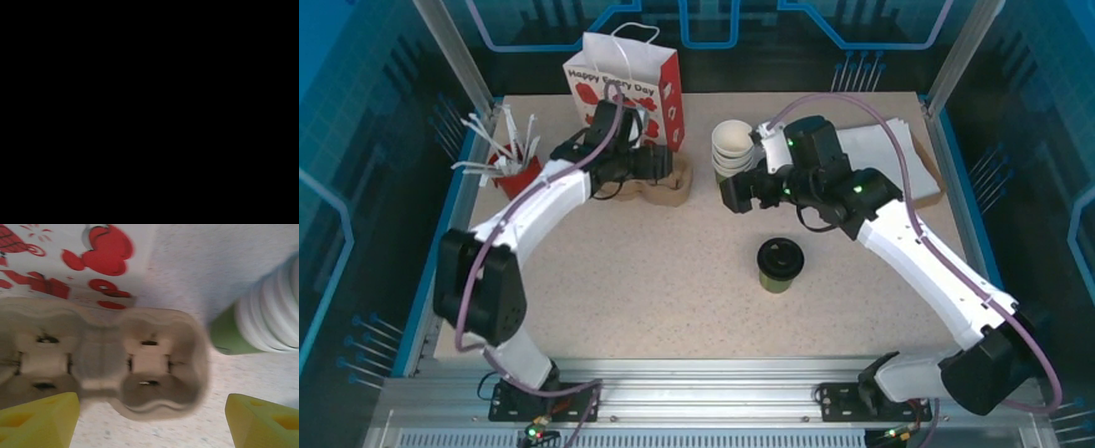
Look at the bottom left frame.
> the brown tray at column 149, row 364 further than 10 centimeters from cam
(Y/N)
Y.
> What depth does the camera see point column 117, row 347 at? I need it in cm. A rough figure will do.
18 centimeters.
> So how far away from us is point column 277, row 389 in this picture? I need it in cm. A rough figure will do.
30 centimeters.
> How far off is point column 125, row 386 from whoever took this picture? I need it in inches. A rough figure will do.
8 inches.
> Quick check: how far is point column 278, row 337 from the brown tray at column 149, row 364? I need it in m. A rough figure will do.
0.13 meters.
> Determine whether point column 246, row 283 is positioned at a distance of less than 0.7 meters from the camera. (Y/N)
Y.
